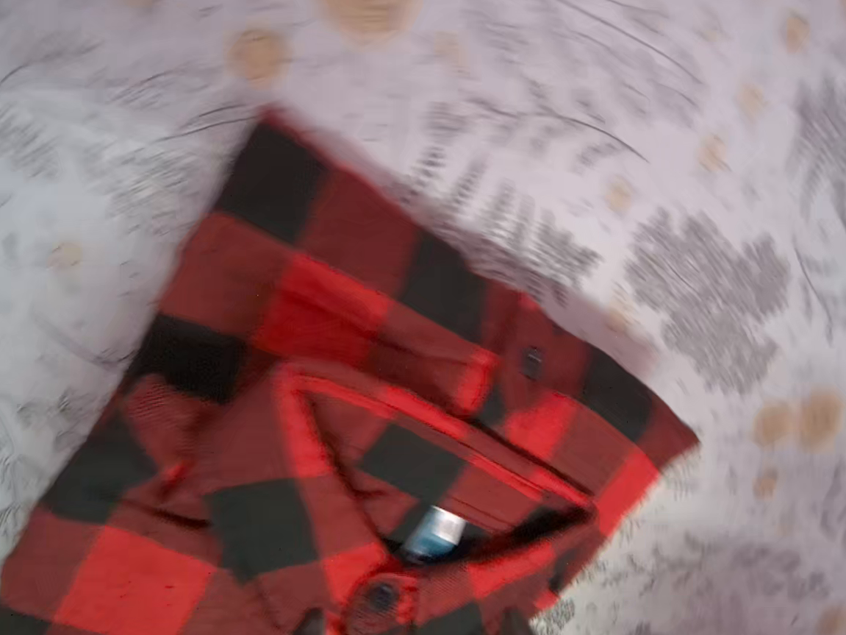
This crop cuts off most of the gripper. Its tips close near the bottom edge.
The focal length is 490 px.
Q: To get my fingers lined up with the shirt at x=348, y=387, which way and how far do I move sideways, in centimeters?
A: left: 2.3
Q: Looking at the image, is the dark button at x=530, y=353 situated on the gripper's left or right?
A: right
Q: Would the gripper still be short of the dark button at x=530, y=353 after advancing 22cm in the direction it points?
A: No
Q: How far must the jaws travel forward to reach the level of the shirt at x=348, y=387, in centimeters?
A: 9.1
